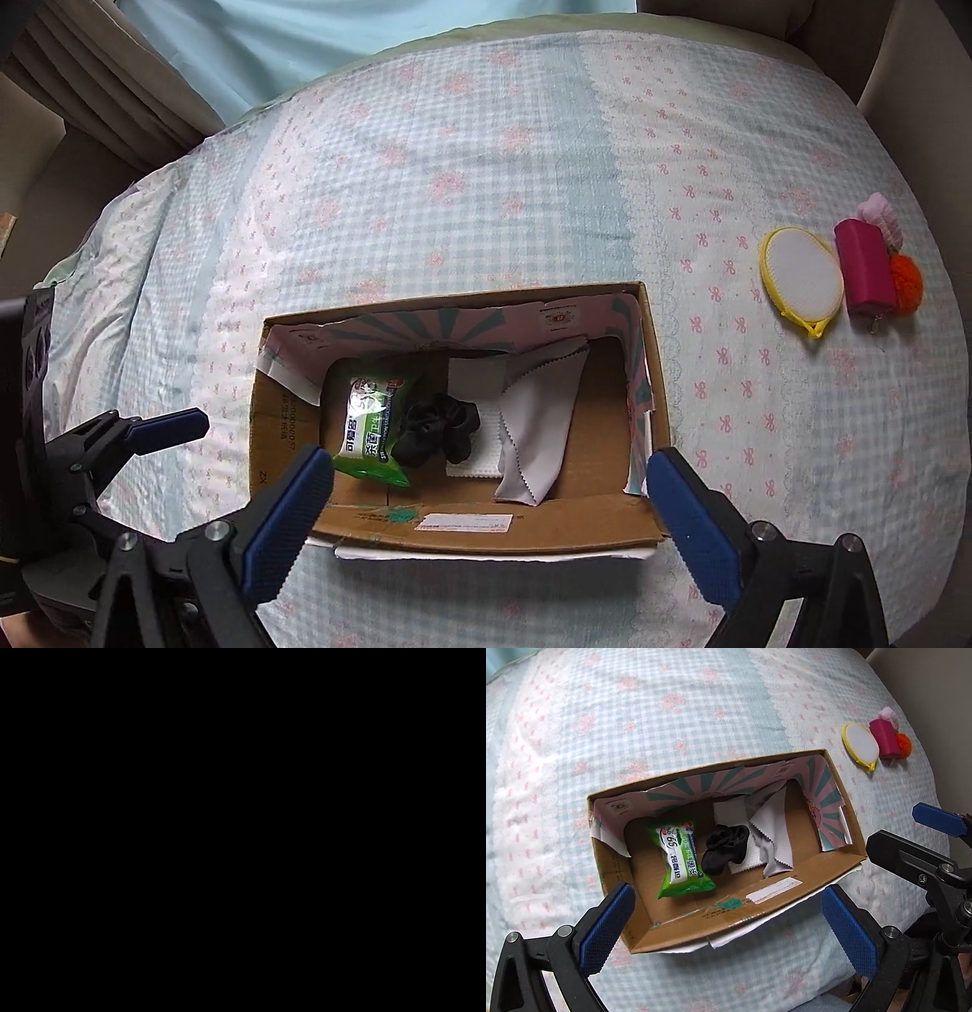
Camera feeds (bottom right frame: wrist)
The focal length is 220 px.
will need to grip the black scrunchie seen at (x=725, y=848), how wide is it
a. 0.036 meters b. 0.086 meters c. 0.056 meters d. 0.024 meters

c

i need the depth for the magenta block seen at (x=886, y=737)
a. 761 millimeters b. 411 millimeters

b

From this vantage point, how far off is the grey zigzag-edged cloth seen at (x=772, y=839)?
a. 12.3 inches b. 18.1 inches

a

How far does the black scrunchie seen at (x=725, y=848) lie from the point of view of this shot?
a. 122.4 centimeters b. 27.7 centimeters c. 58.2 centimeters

b

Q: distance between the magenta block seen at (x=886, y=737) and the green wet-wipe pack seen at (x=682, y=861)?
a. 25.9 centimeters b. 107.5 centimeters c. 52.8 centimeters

c

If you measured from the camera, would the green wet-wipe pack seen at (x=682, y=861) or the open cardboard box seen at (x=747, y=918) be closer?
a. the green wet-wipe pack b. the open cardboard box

b

